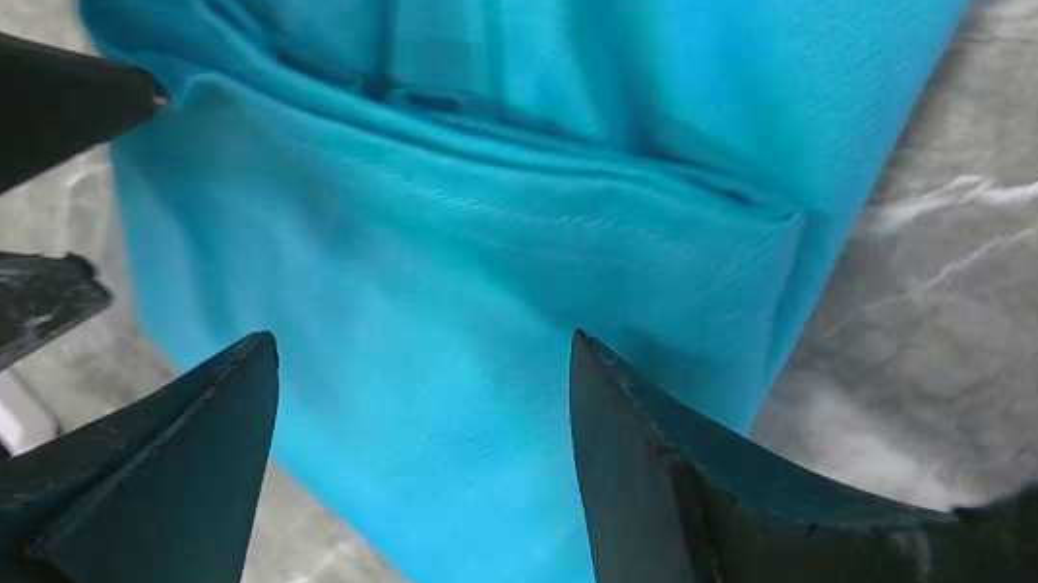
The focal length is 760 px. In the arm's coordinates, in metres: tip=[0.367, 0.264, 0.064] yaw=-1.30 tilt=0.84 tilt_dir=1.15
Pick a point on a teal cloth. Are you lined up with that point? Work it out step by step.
Teal cloth: pixel (523, 70)
Spot straight below the gripper: (506, 304)
Offset right in the image ≈ 0.002 m
Offset up in the image ≈ 0.050 m
Image right, in the arm's axes = (cos(yaw), sin(yaw)) = (cos(-1.30), sin(-1.30)) = (0.267, -0.964)
Image up, in the arm's axes = (-sin(yaw), cos(yaw)) = (0.964, 0.267)
Move = offset right × image right + offset up × image up = 0.002 × (0.267, -0.964) + 0.050 × (0.964, 0.267) = (0.049, 0.011) m
Target = tip + move = (0.367, 0.264) + (0.049, 0.011) = (0.416, 0.275) m
Length of the move = √(0.049² + 0.011²) = 0.050 m
Lined up (within 0.02 m)? 0.050 ≥ 0.02, so no
